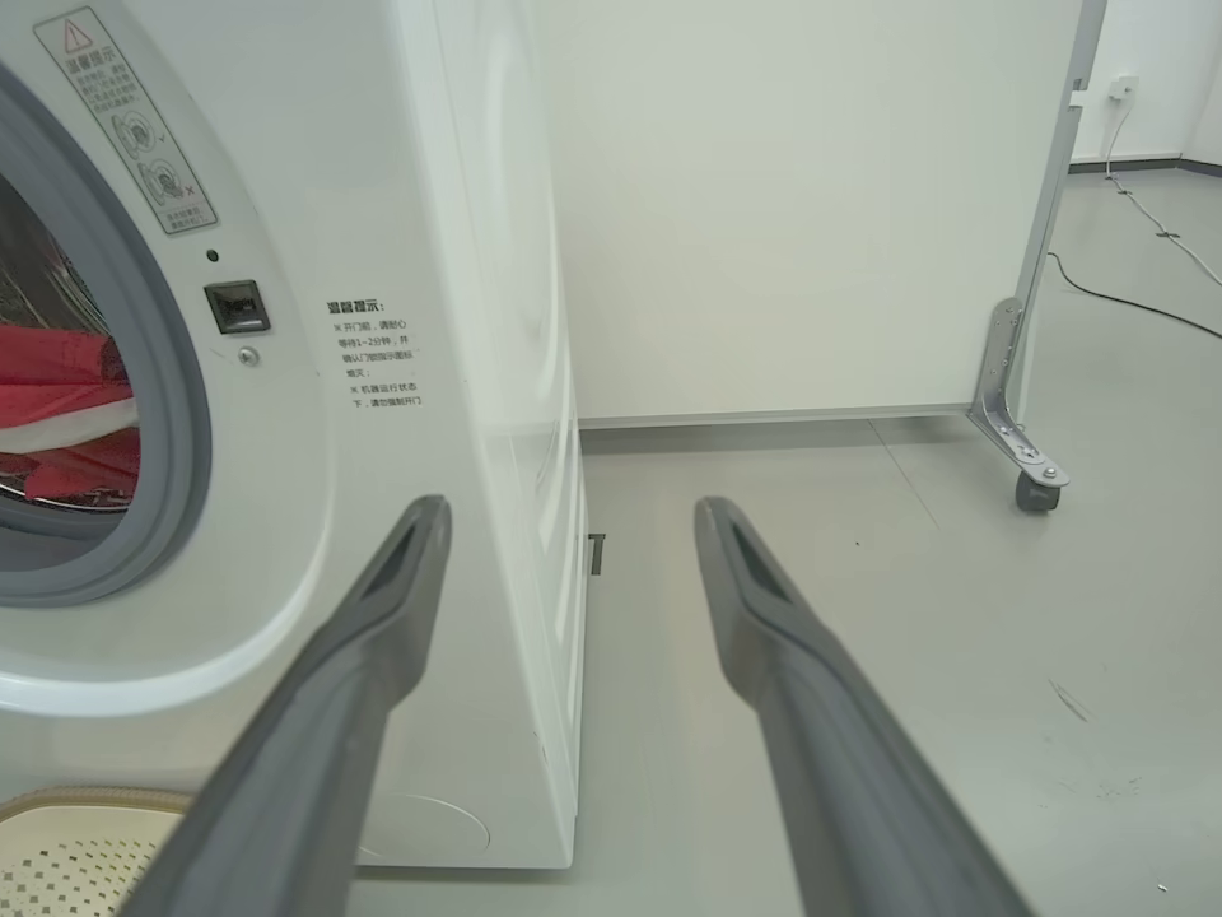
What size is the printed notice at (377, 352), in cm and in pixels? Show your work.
Real span ~ 4.2 cm
Edges: (366, 299), (390, 409)
Span in the image = sqrt((390 - 366)**2 + (409 - 299)**2) = 113 px
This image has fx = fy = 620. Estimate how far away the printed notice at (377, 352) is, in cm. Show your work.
Distance from the camera = focal length * real span / span in the image = 620 * 4.2 / 113 = 23.0 cm
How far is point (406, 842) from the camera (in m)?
0.443
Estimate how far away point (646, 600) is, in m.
0.711
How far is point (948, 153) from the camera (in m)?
0.678
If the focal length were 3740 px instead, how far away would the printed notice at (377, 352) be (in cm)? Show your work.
Distance from the camera = focal length * real span / span in the image = 3740 * 4.2 / 113 = 139.0 cm
